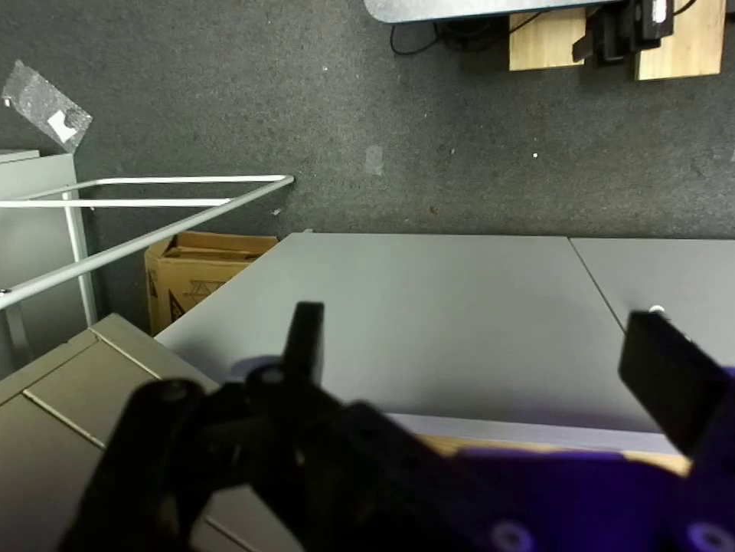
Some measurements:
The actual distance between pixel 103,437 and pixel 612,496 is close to 320 mm.
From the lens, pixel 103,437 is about 334 mm away.
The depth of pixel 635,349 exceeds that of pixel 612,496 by 68 mm.
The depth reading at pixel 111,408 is 353 mm.
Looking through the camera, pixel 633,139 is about 1068 mm away.
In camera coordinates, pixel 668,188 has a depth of 1082 mm.
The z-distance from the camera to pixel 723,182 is 1064 mm.
